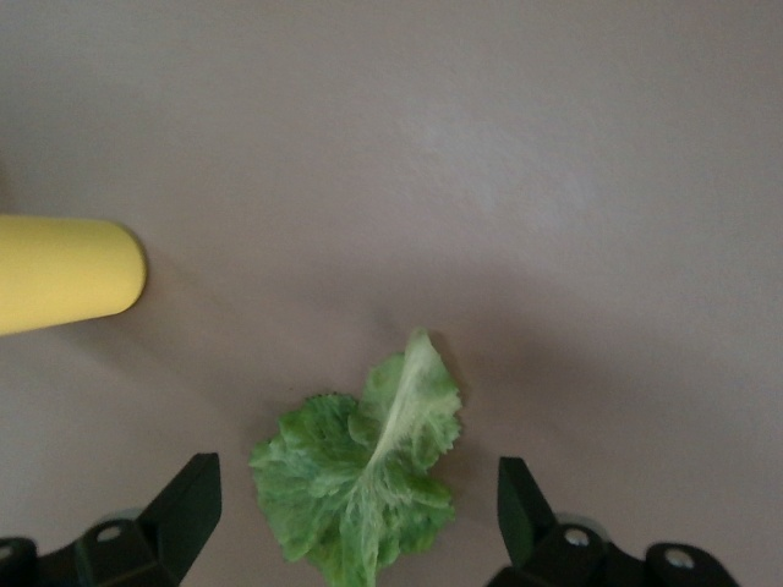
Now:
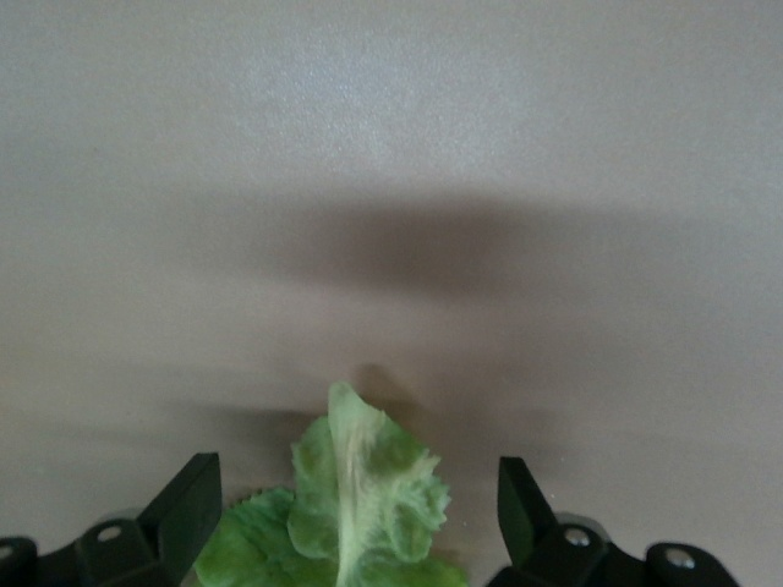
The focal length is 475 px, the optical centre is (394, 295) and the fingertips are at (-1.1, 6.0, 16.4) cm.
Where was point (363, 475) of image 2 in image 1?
[414, 391]
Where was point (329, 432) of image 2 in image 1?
[402, 360]
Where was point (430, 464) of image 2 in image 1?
[455, 403]
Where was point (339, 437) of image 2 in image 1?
[407, 362]
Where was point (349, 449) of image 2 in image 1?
[411, 371]
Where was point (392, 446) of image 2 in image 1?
[436, 380]
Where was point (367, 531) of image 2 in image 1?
[400, 433]
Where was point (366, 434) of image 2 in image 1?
[424, 365]
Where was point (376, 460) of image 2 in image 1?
[425, 384]
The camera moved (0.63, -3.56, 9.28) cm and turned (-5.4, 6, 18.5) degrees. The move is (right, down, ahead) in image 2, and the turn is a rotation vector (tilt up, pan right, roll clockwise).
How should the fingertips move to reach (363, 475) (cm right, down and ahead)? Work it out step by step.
In image 1: (414, 391)
Lens distortion: small
Without the rotation = (414, 391) rotated by (5.4, -6, -18.5) degrees = (387, 343)
Shift in y = 343 - 475 = -132 px
Pixels from centre = 343 - 295 = 48 px
Depth = (focal length * move down - pixels from centre * move ahead) / shift = (475 * (-3.56) - 48 * 9.28) / (-132) = (-1691 - 445.44) / (-132) = -2136.44 / (-132) = 16.2 cm
Right of the camera = (x - centre x) * depth / focal length = (363 - 394) * 16.2 / 475 = -1.1 cm
Down from the camera = (y - centre y) * depth / focal length = (475 - 295) * 16.2 / 475 = 6.1 cm
From the fingertips = (right, down, depth) - fingertips = (-1.1, 6.1, 16.2) - (-1.1, 6.0, 16.4) = (0.0, 0.1, -0.2) cm
Is that point where the fingertips would close? yes
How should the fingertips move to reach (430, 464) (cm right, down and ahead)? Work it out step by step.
In image 1: (455, 403)
Lens distortion: small
Without the rotation = (455, 403) rotated by (5.4, -6, -18.5) degrees = (428, 340)
Shift in y = 340 - 464 = -124 px
Pixels from centre = 340 - 295 = 45 px
Depth = (focal length * move down - pixels from centre * move ahead) / shift = (475 * (-3.56) - 45 * 9.28) / (-124) = (-1691 - 417.6) / (-124) = -2108.6 / (-124) = 17.0 cm
Right of the camera = (x - centre x) * depth / focal length = (430 - 394) * 17.0 / 475 = 1.3 cm
Down from the camera = (y - centre y) * depth / focal length = (464 - 295) * 17.0 / 475 = 6.0 cm
From the fingertips = (right, down, depth) - fingertips = (1.3, 6.0, 17.0) - (-1.1, 6.0, 16.4) = (2.4, 0.0, 0.6) cm
Is that point where the fingertips would close? maybe
